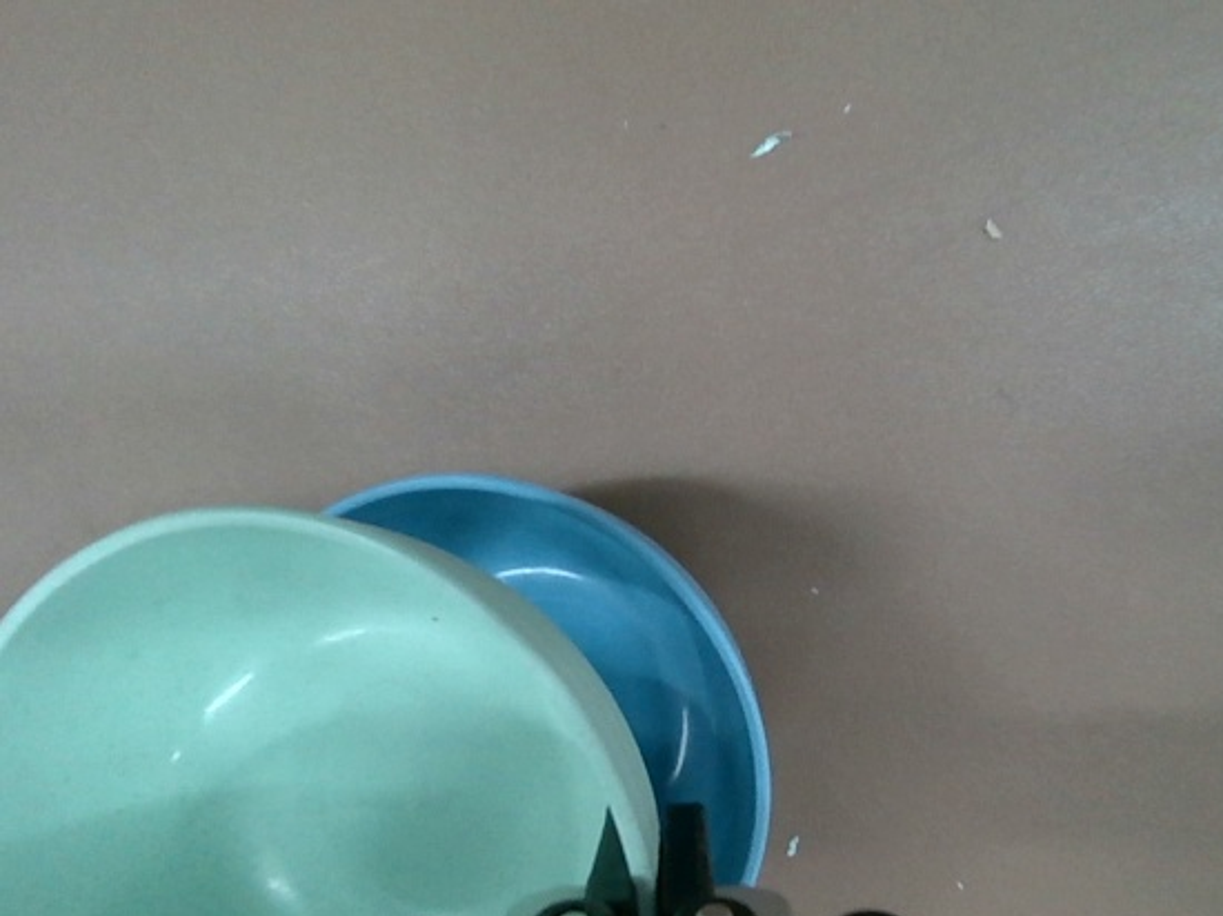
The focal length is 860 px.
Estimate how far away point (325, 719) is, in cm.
18.1
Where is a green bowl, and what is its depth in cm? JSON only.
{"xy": [290, 777], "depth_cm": 18.2}
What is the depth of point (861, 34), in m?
0.20
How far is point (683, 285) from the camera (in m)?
0.22
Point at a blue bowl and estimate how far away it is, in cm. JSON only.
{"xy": [645, 648], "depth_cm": 22.3}
